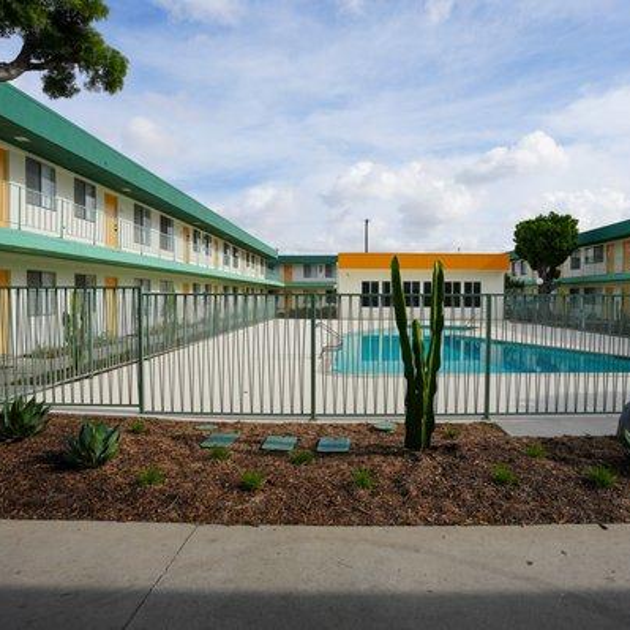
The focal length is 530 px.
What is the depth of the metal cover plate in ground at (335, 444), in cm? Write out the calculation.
Opposite edges: (316, 445), (350, 445)
Actual size: about 41.5 cm
Size in the image = 350 - 316 = 34 px
Depth = focal length * actual size / size in the image = 530 * 41.5 / 34 = 646.9 cm
